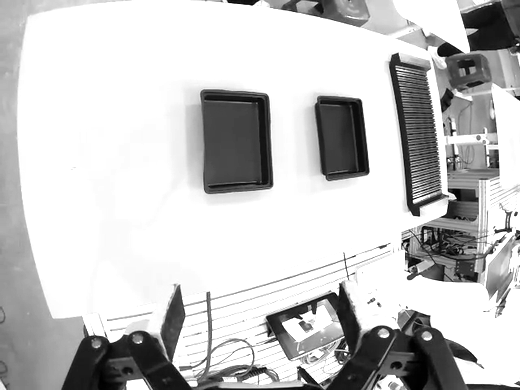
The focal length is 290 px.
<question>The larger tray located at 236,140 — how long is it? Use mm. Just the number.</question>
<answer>191</answer>
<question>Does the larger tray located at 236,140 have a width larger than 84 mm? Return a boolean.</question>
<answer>True</answer>
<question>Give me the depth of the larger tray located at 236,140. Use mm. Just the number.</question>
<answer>563</answer>
